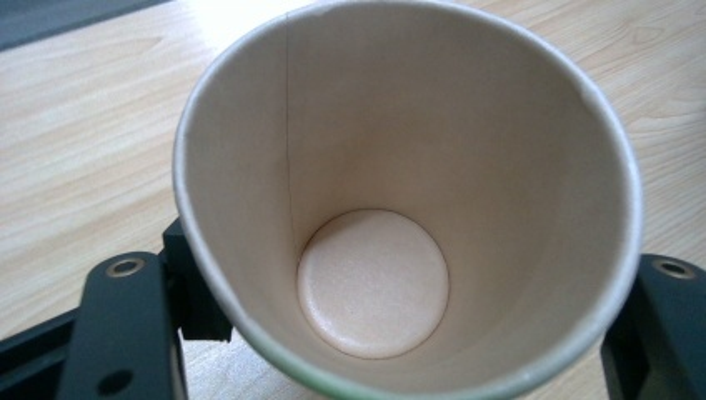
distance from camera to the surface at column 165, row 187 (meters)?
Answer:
Around 0.200 m
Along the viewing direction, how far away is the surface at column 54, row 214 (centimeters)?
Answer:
Around 19.1 cm
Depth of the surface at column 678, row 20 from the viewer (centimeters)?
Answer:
Around 27.5 cm
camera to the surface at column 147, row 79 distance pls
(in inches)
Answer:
Around 9.4 in
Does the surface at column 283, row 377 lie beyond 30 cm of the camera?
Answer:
No
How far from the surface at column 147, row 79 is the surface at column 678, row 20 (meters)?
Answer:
Around 0.392 m
